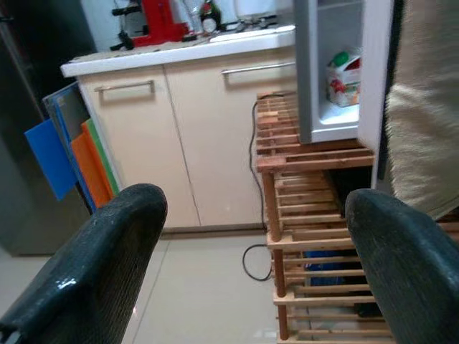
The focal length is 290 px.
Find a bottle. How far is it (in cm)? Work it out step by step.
Pixel: (211, 13)
Opposite edges: (200, 17), (221, 17)
Size in the image = 221 − 200 = 21 px
Actual size ≈ 8.4 cm
Distance from the camera = focal length × actual size / size in the image = 290 × 8.4 / 21 = 116.0 cm
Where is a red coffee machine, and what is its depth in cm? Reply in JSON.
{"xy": [163, 30], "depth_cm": 113.9}
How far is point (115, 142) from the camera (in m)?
1.054
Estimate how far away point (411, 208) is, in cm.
7.8
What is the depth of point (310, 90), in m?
0.491
